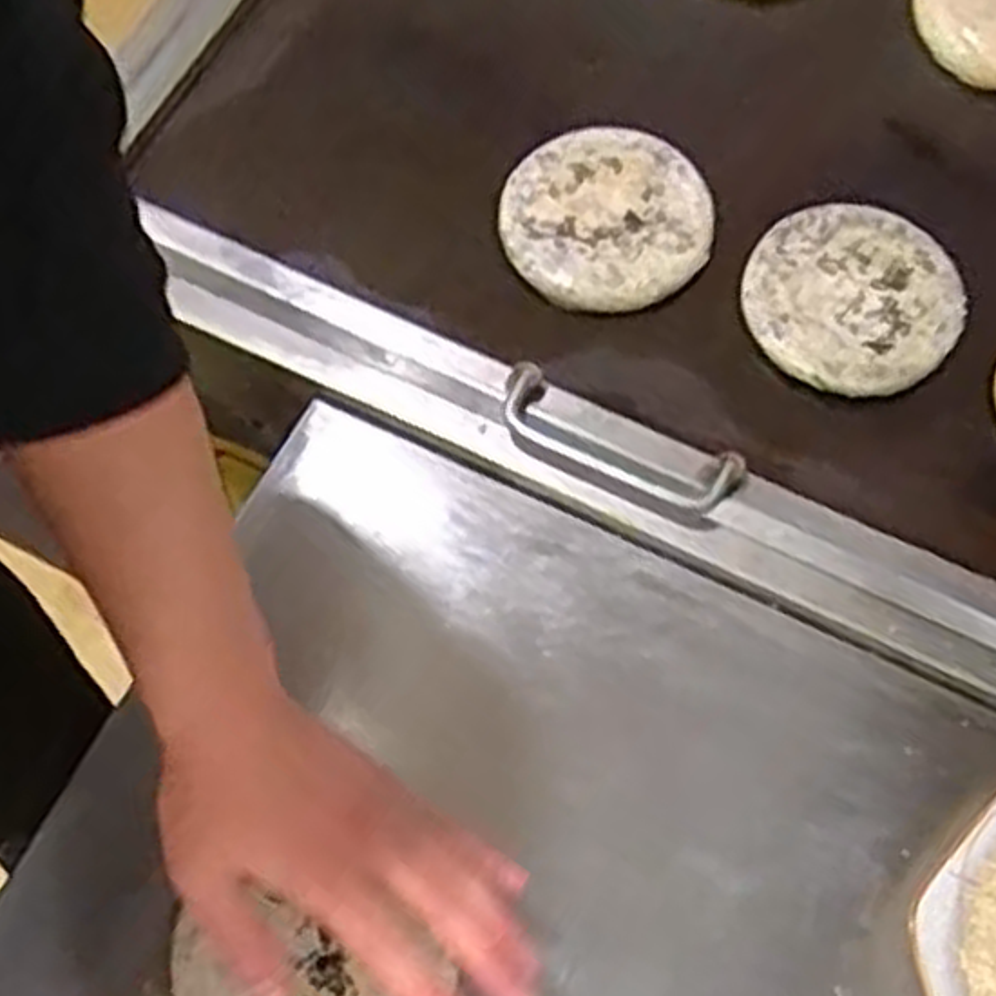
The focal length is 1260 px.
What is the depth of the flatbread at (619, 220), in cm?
76.1
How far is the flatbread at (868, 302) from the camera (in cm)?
74.2
